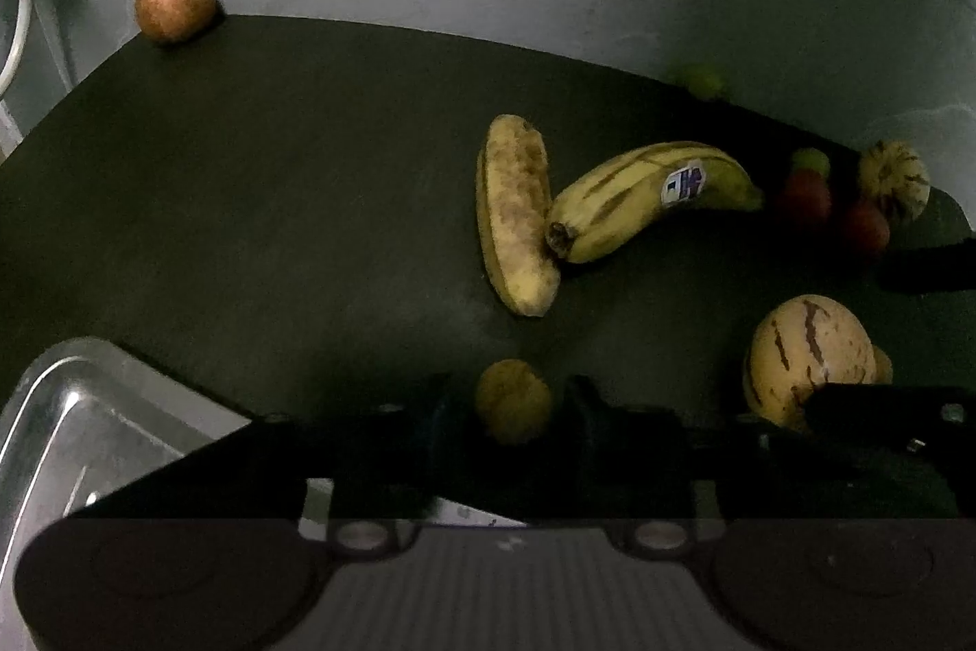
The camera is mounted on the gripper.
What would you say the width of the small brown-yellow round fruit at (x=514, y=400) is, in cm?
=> 2.3 cm
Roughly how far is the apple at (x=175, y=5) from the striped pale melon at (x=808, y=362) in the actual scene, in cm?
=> 41.6 cm
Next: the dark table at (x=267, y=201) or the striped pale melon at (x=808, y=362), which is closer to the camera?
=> the striped pale melon
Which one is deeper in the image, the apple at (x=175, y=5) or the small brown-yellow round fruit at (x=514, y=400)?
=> the apple
